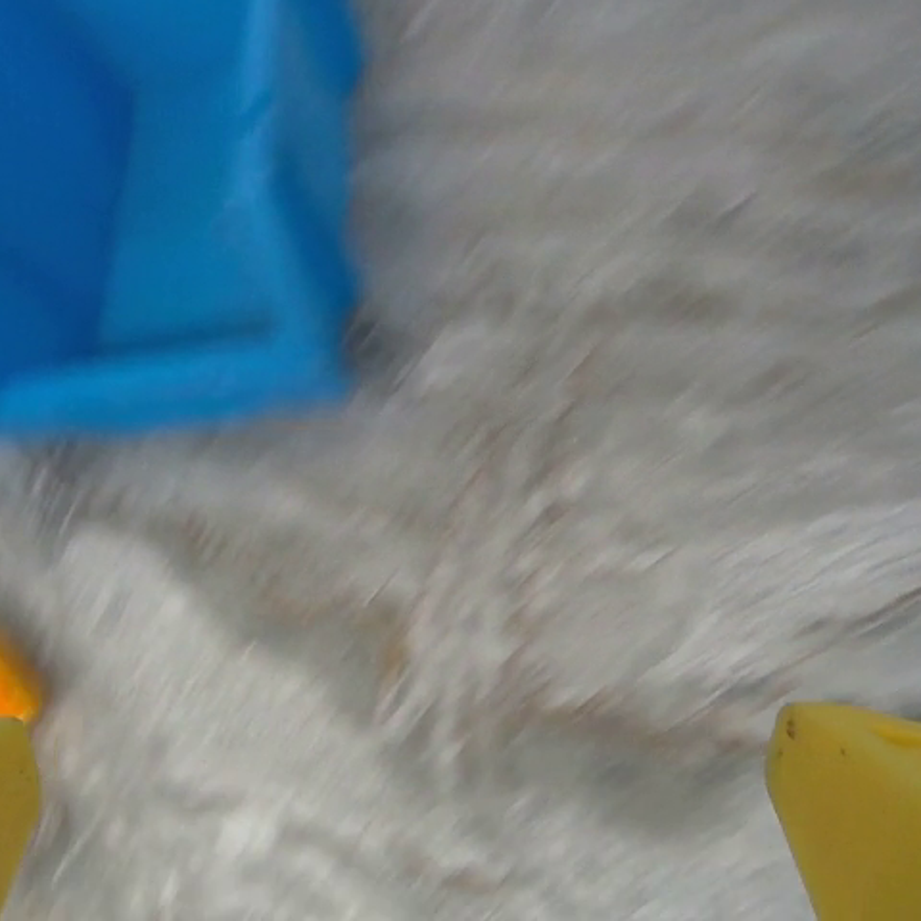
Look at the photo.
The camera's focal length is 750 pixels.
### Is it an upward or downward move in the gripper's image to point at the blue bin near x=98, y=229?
up

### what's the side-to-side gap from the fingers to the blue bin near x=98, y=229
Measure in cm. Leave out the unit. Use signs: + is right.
-15.1

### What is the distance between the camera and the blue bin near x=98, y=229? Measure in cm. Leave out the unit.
38.1

